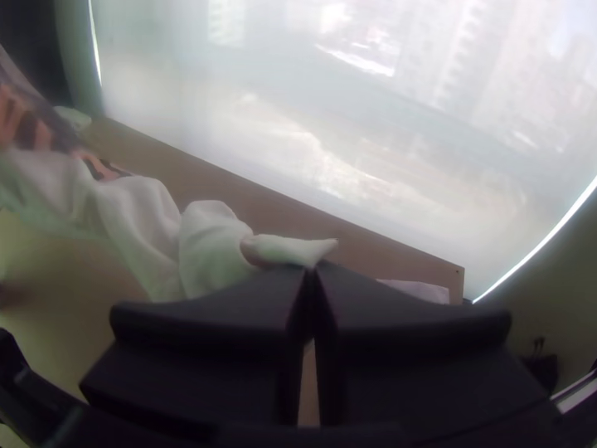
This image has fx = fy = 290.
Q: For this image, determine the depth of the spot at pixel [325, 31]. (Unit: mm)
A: It's roughly 525 millimetres from the lens.
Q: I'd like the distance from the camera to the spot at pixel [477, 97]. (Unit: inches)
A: Roughly 18.8 inches.
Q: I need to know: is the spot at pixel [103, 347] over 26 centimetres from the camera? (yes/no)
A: yes
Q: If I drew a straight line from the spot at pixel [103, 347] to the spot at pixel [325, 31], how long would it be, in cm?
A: Around 78.4 centimetres, point to point.
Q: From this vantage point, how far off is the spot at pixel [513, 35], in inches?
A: The camera is 13.4 inches from the spot at pixel [513, 35].
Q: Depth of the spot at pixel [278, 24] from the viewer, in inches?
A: It's 21.7 inches away.
